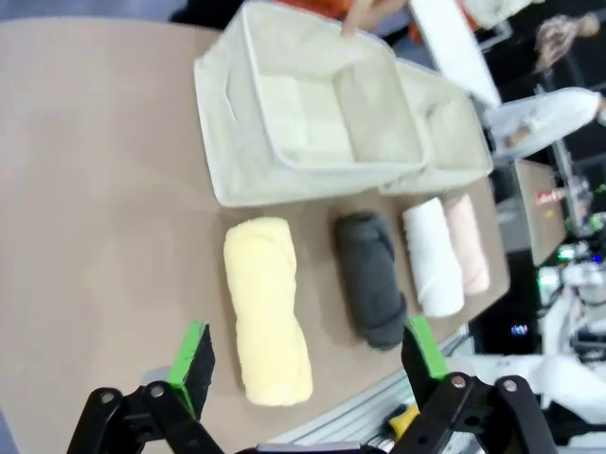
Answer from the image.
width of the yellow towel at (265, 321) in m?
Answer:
Approximately 0.064 m.
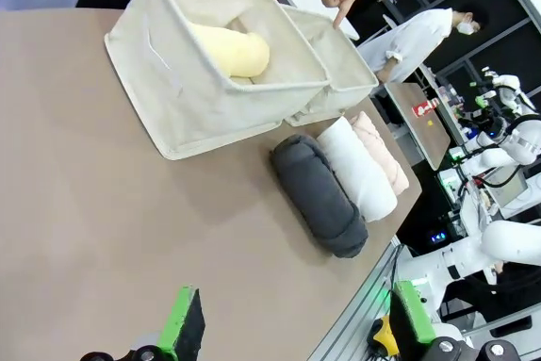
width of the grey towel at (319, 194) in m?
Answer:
Approximately 0.081 m.
